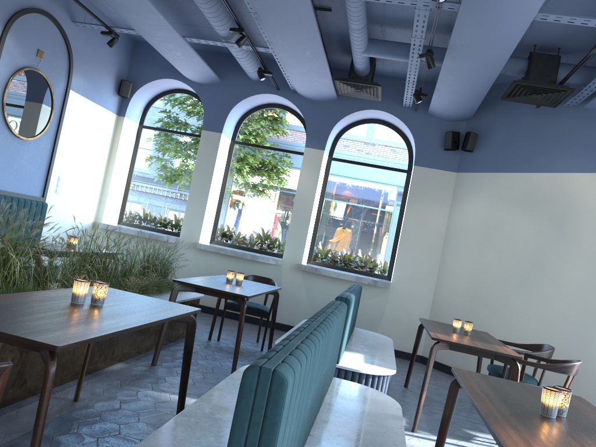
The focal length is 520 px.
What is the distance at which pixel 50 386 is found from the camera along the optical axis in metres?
1.81

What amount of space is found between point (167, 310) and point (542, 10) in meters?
4.43

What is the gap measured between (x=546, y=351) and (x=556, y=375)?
3.66ft

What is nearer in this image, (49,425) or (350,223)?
(49,425)

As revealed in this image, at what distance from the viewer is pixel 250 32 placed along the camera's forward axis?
6.88m

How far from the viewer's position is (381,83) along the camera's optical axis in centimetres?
746

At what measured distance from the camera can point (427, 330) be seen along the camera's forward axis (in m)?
4.53

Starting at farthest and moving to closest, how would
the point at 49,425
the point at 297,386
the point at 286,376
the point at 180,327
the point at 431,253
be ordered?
the point at 431,253 → the point at 180,327 → the point at 49,425 → the point at 297,386 → the point at 286,376

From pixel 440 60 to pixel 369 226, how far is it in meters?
2.81

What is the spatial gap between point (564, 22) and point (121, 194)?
6.69 meters

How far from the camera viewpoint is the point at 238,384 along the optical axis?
2.83 metres

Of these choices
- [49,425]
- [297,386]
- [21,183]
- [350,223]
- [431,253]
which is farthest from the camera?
[350,223]

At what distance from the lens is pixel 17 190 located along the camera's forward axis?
6244 mm

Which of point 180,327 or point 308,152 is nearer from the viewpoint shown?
point 180,327

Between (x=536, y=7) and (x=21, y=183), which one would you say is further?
(x=21, y=183)

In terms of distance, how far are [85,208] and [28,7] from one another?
2885 mm

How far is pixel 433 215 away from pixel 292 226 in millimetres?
2008

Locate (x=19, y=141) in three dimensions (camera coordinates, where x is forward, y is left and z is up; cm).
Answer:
(612, 330, 98)

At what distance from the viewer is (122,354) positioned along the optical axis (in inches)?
171

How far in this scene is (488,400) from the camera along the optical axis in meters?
2.29

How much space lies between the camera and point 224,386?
2.74 metres

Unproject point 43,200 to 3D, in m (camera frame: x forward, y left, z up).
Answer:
(6.71, 3.30, 0.30)

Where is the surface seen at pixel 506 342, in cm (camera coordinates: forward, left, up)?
(525, -212, -121)
